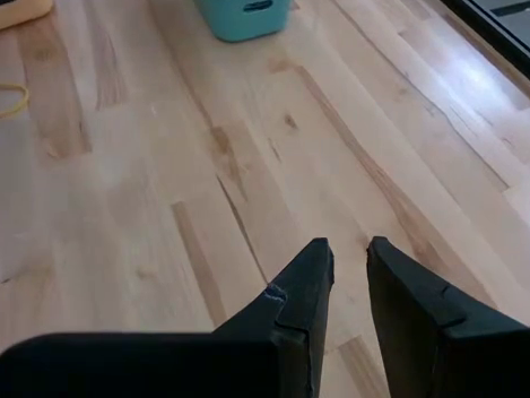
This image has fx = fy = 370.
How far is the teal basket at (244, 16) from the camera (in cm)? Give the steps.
Real span ≈ 9.0 cm
Edge pixels: (203, 17), (287, 17)
Span in pixels = 287 − 203 = 84 px
Depth = focal length × real span / span in pixels = 370 × 9.0 / 84 = 39.6 cm
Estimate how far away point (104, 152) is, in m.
0.318
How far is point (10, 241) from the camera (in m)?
0.270
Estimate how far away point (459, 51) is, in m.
0.431
